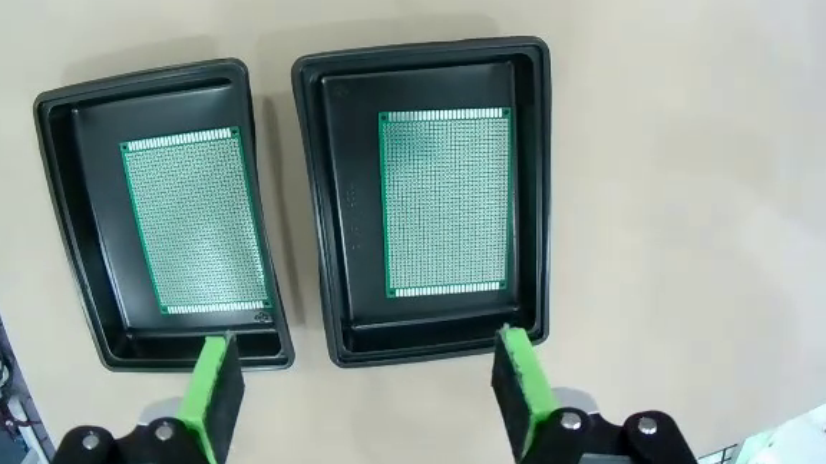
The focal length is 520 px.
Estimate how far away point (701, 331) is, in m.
0.352
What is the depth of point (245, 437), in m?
0.362
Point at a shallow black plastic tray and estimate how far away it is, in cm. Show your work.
Location: (343, 88)
Edge pixels: (316, 212), (548, 186)
Size in pixels = √((548 − 316)² + (212 − 186)²) = 233 px
Real size ≈ 13.3 cm
Depth = focal length × real size ÷ size in pixels = 520 × 13.3 ÷ 233 = 29.7 cm
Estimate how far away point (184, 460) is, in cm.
9.2
